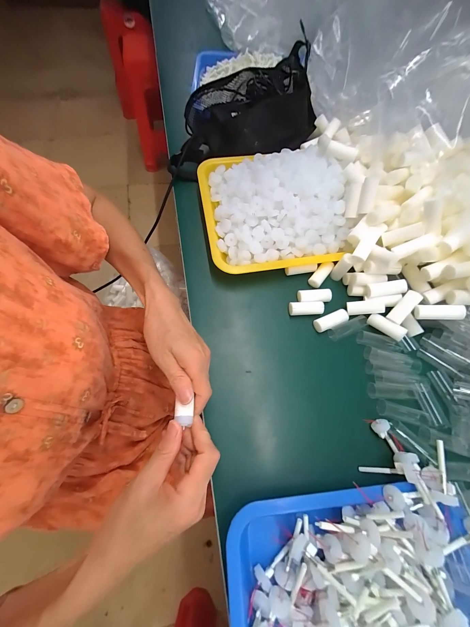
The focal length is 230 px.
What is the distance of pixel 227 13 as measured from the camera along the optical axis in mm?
623

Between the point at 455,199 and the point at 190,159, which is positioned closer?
the point at 455,199

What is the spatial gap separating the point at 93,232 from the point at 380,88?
1.659 ft

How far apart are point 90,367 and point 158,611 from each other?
1072 mm

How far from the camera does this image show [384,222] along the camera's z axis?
349 millimetres

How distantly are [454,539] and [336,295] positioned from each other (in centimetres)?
30.1

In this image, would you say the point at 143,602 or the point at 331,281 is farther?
the point at 143,602

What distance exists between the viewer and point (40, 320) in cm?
19.9

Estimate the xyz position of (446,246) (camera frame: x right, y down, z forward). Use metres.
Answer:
(0.279, -0.089, 0.301)

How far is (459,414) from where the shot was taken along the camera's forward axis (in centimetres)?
31.3

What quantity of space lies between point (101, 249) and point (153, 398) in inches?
10.40

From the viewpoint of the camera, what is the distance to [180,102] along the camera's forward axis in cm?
110.2

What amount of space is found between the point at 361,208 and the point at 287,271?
0.151 m

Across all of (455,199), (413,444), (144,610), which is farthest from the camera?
(144,610)

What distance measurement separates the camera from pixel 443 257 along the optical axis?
0.315 m

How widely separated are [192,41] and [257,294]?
1082 mm

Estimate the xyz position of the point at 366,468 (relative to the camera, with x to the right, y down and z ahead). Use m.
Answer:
(0.162, 0.191, 0.283)

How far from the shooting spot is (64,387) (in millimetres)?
213

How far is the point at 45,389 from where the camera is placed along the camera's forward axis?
20.0 centimetres

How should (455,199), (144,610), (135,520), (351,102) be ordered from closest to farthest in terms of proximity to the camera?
(135,520) < (455,199) < (351,102) < (144,610)

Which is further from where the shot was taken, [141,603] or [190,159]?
[141,603]

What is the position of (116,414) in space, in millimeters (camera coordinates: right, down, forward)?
(-181, 153, 349)

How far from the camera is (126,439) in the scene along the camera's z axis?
39.5cm
